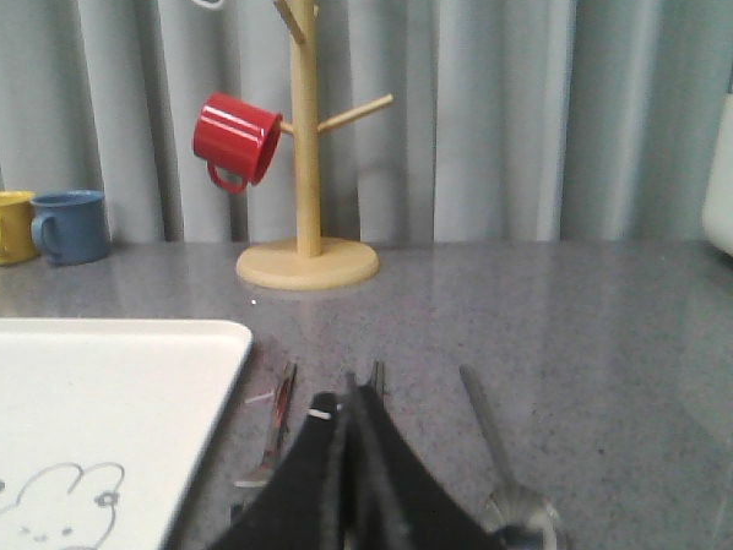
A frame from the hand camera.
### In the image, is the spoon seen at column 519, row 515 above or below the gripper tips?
below

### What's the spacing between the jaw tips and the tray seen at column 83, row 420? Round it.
approximately 29 cm

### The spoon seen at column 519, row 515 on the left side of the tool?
no

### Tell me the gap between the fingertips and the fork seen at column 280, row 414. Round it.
approximately 25 cm

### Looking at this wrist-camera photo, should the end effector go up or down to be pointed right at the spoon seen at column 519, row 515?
down

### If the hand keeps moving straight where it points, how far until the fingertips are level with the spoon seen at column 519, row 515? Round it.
approximately 12 cm

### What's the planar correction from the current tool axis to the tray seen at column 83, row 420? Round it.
15 cm to the left and 14 cm down

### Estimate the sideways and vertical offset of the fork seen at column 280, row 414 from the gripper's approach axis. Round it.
4 cm to the left and 13 cm down

